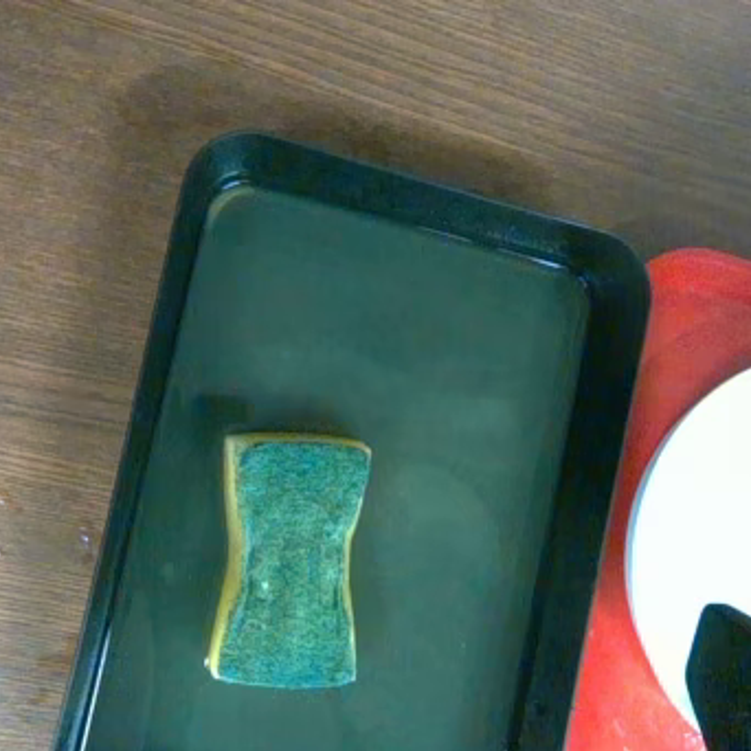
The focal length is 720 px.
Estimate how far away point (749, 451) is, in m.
0.334
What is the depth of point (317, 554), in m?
0.271
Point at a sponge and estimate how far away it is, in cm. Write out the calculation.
Position in the image: (295, 473)
Opposite edges: (279, 685), (297, 436)
Apparent size = √((297 - 279)² + (685 - 436)²) = 250 px
Physical size ≈ 9.4 cm
Depth = focal length × physical size / apparent size = 720 × 9.4 / 250 = 27.1 cm
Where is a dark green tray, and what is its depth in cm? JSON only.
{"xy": [394, 315], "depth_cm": 30.6}
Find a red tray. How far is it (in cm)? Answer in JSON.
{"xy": [741, 315], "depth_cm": 33.9}
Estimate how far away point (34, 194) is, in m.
0.285
